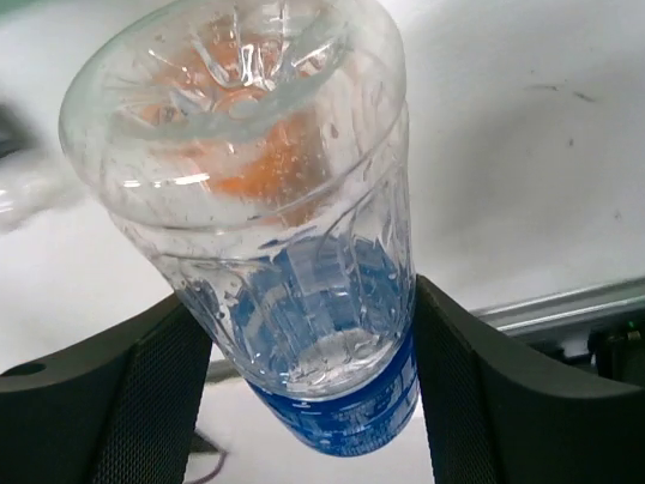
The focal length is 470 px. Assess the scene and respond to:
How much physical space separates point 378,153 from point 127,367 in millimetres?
213

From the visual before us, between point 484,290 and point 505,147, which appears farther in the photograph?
point 484,290

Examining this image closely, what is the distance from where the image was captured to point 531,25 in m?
0.22

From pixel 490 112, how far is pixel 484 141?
0.02 metres

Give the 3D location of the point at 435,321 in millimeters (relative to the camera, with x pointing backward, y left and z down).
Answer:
(-112, -27, 19)

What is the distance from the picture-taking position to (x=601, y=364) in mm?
320

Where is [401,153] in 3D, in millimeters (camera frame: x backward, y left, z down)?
(-285, -48, -54)

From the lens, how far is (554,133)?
25.2 centimetres

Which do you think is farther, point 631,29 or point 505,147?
point 505,147

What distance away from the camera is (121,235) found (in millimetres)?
419

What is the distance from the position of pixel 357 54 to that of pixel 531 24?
0.09 m

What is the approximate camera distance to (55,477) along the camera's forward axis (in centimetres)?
6.7

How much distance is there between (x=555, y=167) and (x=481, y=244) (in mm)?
71

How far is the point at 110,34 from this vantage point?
298 millimetres

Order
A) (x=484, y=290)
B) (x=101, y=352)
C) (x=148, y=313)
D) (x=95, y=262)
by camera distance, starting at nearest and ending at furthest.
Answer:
(x=101, y=352), (x=148, y=313), (x=484, y=290), (x=95, y=262)

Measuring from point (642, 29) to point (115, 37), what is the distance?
0.29 meters

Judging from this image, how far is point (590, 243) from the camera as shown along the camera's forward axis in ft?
0.94

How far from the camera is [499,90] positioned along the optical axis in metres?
0.25

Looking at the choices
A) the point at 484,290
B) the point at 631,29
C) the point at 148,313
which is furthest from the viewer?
the point at 484,290

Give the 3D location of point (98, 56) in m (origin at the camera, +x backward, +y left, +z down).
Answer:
(-0.302, 0.144, -0.120)

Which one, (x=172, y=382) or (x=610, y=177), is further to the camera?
(x=610, y=177)

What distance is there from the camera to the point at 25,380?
2.65 inches

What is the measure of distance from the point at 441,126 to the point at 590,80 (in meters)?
0.08
